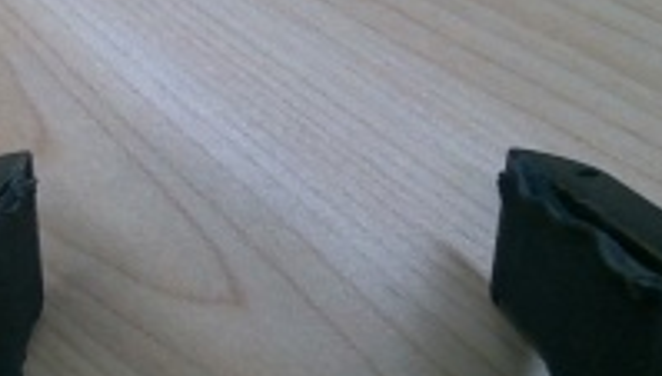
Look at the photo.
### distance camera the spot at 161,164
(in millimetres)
Estimated at 113 millimetres.

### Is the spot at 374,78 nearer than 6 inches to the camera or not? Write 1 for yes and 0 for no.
1

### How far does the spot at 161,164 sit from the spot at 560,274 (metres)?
approx 0.061 metres

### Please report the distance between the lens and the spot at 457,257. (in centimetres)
The depth is 11.4 centimetres.

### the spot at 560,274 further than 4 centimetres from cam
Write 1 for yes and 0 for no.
1

